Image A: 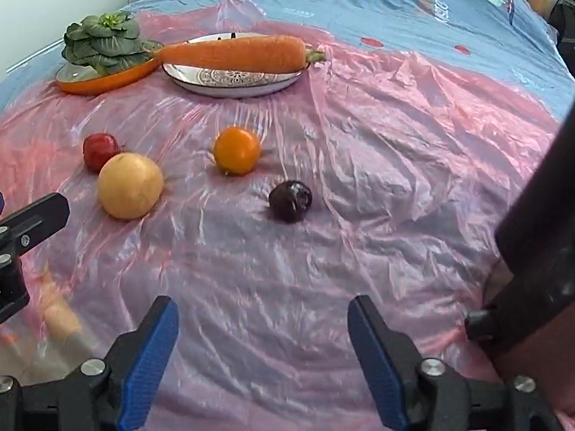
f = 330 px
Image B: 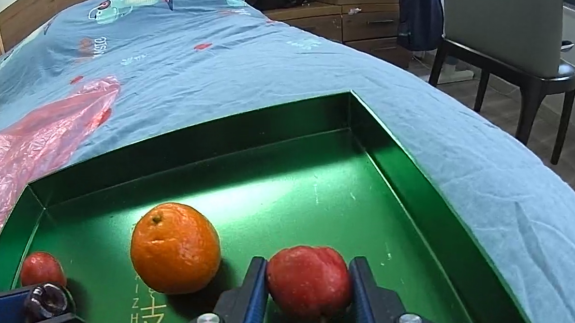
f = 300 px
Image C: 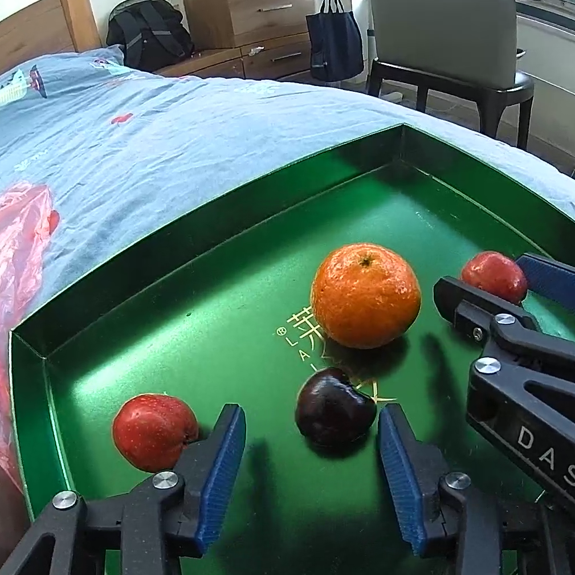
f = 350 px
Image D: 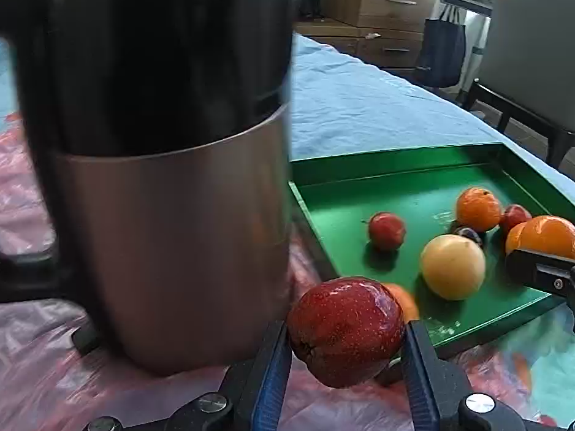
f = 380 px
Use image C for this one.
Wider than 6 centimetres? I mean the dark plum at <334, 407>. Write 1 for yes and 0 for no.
0
